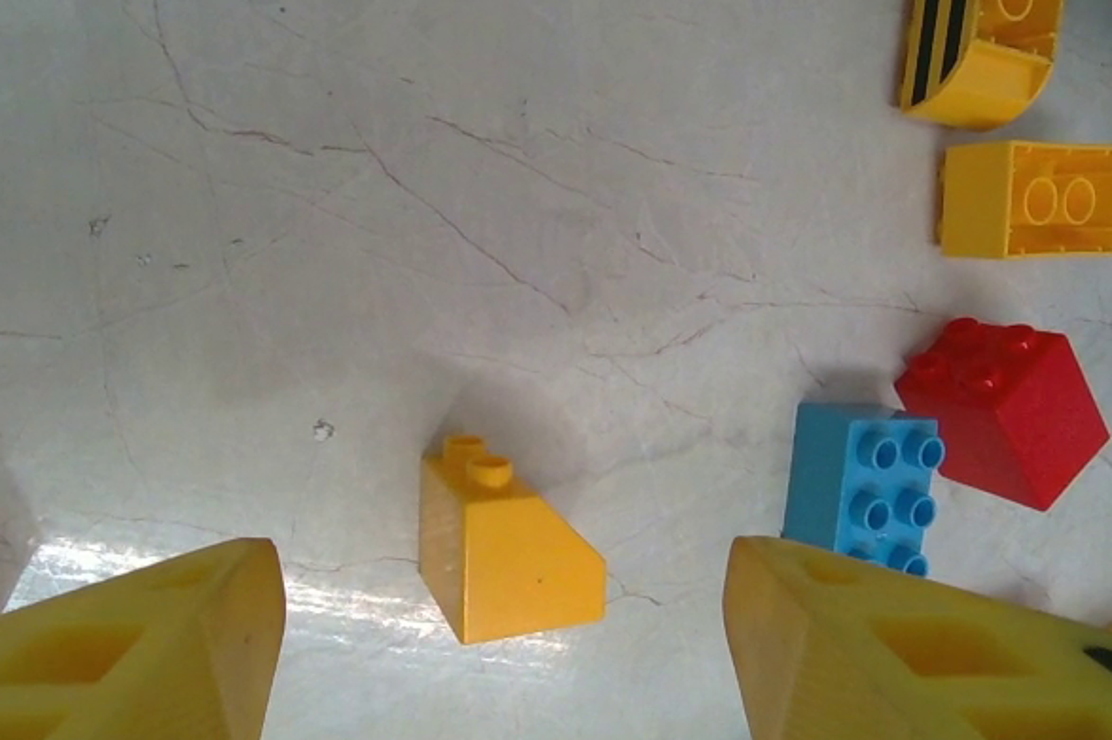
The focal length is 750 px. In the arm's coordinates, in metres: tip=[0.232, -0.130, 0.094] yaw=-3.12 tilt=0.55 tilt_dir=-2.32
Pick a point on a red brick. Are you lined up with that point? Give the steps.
Red brick: pixel (1004, 405)
Spot straight below the gripper: (363, 436)
Gap right in the picture ≈ 0.159 m
Gap up in the picture ≈ -0.001 m
Picture right, in the arm's axes = (cos(yaw), sin(yaw)) = (cos(-3.12), sin(-3.12)) = (-1.000, -0.022)
Picture up, in the arm's axes = (-sin(yaw), cos(yaw)) = (0.022, -1.000)
Move = gap right × picture right + gap up × picture up = 0.159 × (-1.000, -0.022) + (-0.001) × (0.022, -1.000) = (-0.159, -0.002) m
New position = tip + move = (0.232, -0.130) + (-0.159, -0.002) = (0.073, -0.132) m
Distance to move = √((-0.159)² + (-0.002)²) = 0.159 m
Lined up (within 0.02 m)? 0.159 ≥ 0.02, so no
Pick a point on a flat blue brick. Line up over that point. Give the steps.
Flat blue brick: pixel (862, 485)
Spot straight below the gripper: (363, 436)
Gap right in the picture ≈ 0.126 m
Gap up in the picture ≈ -0.023 m
Picture right, in the arm's axes = (cos(yaw), sin(yaw)) = (cos(-3.12), sin(-3.12)) = (-1.000, -0.022)
Picture up, in the arm's axes = (-sin(yaw), cos(yaw)) = (0.022, -1.000)
Move = gap right × picture right + gap up × picture up = 0.126 × (-1.000, -0.022) + (-0.023) × (0.022, -1.000) = (-0.127, 0.020) m
New position = tip + move = (0.232, -0.130) + (-0.127, 0.020) = (0.105, -0.110) m
Distance to move = √((-0.127)² + 0.020²) = 0.129 m
Lined up before the move (within 0.02 m)? 0.129 ≥ 0.02, so no
